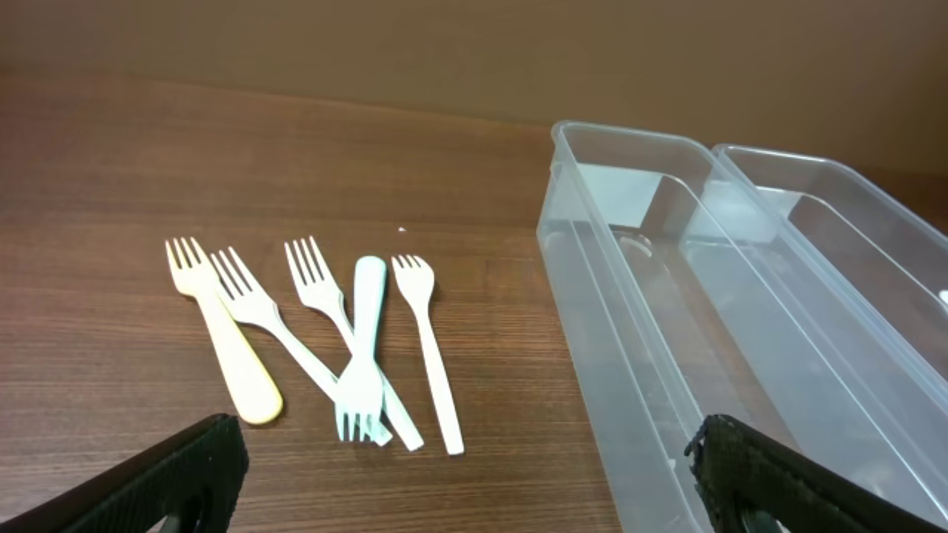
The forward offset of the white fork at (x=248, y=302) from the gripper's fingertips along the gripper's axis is 20 cm.
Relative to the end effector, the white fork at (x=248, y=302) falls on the left.
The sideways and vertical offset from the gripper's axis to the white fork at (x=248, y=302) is 14 cm left and 8 cm down.
